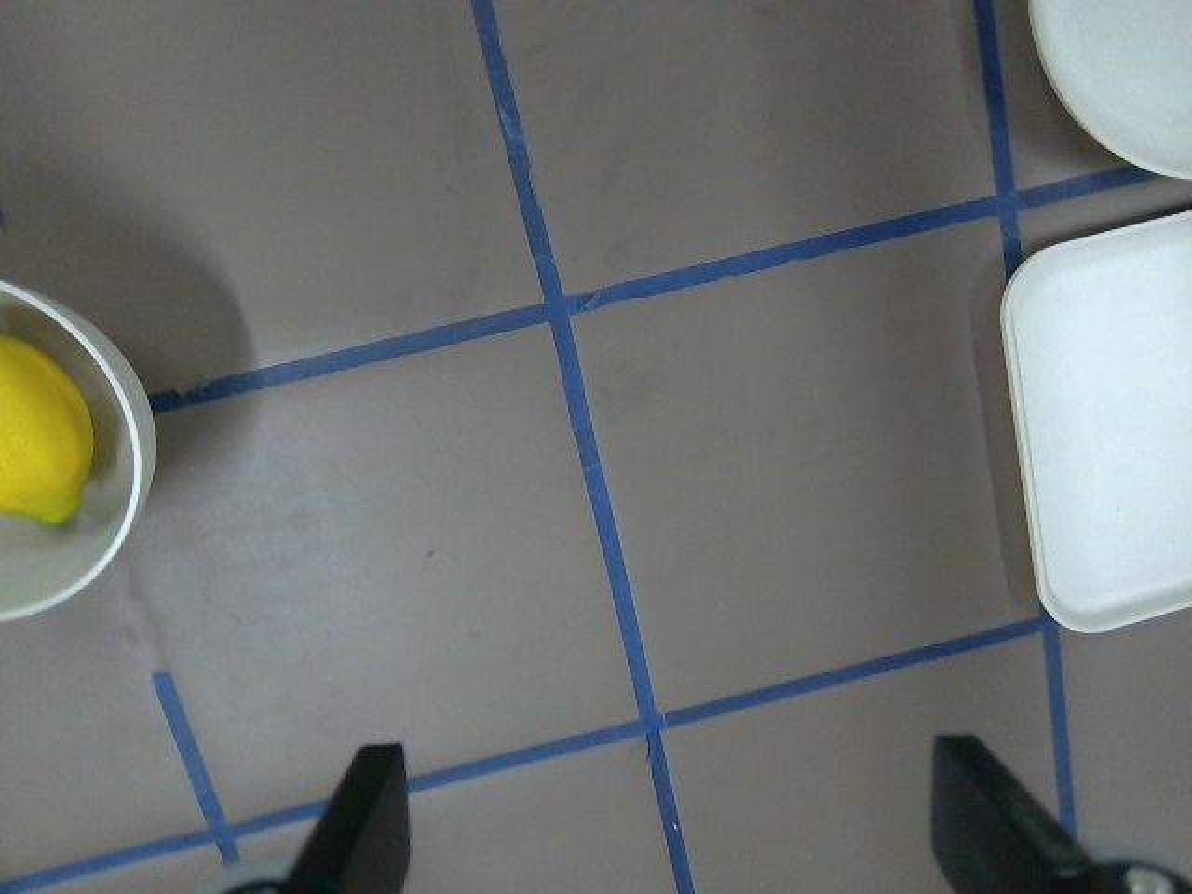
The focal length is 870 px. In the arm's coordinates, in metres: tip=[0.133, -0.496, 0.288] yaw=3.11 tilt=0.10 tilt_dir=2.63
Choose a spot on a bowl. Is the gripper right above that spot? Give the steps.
Bowl: at (47, 559)
Spot straight below the gripper: (573, 471)
Error right in the image ≈ -0.243 m
Error up in the image ≈ -0.025 m
Image right, in the arm's axes = (cos(yaw), sin(yaw)) = (cos(3.11), sin(3.11)) = (-1.000, 0.032)
Image up, in the arm's axes = (-sin(yaw), cos(yaw)) = (-0.032, -1.000)
Move = error right × image right + error up × image up = -0.243 × (-1.000, 0.032) + (-0.025) × (-0.032, -1.000) = (0.244, 0.017) m
New position = tip + move = (0.133, -0.496) + (0.244, 0.017) = (0.377, -0.479) m
Distance to move = √(0.244² + 0.017²) = 0.245 m
Lined up (within 0.02 m)? 0.245 ≥ 0.02, so no
